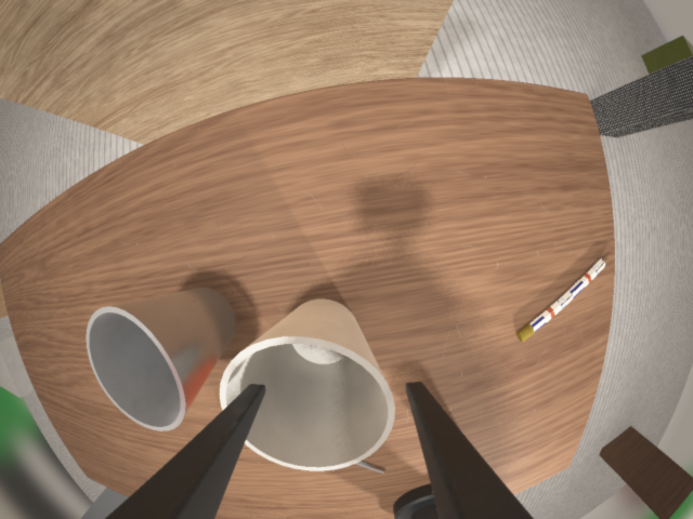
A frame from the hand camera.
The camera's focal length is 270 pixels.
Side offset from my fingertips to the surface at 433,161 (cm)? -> Right 7 centimetres
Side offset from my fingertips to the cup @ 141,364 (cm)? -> Left 13 centimetres
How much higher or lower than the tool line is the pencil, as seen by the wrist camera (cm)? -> Up 1 centimetre
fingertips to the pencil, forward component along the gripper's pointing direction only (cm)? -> 8 centimetres
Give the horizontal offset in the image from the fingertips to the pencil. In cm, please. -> Right 20 centimetres
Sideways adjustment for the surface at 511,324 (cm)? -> Right 15 centimetres
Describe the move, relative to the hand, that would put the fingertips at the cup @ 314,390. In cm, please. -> Left 2 centimetres, down 4 centimetres, forward 5 centimetres
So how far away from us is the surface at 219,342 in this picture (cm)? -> 16 centimetres
